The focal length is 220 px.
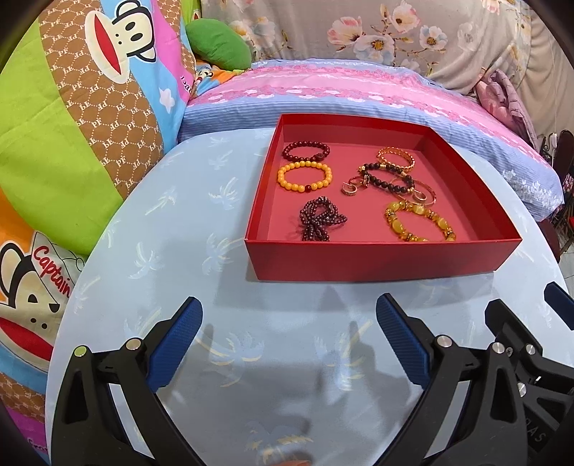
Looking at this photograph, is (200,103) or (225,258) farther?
(200,103)

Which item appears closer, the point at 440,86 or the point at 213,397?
the point at 213,397

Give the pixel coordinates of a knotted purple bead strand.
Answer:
(321, 223)

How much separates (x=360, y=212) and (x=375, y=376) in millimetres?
152

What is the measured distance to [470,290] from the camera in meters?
0.14

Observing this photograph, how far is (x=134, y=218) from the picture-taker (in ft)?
0.74

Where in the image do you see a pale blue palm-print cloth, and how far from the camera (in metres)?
[179,222], 0.217 metres

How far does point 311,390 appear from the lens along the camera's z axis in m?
0.11

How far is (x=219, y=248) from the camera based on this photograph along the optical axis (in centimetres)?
19.2

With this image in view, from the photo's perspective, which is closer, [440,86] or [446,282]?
[446,282]

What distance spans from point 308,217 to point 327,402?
0.486 ft

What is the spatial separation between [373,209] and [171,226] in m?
0.21

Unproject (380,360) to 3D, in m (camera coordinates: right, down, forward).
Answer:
(0.063, 0.086, 0.121)

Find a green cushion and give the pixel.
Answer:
(219,45)

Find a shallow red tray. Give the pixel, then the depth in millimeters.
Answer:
(377,264), 139 millimeters

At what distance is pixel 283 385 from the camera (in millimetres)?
116

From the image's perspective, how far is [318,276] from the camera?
0.15 m

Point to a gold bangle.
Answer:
(395, 160)

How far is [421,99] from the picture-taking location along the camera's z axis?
476 millimetres

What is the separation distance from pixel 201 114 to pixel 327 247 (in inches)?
17.17

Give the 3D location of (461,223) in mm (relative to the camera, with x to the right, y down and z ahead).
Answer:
(197, -11, 192)

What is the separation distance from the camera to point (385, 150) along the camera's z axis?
28.9 cm
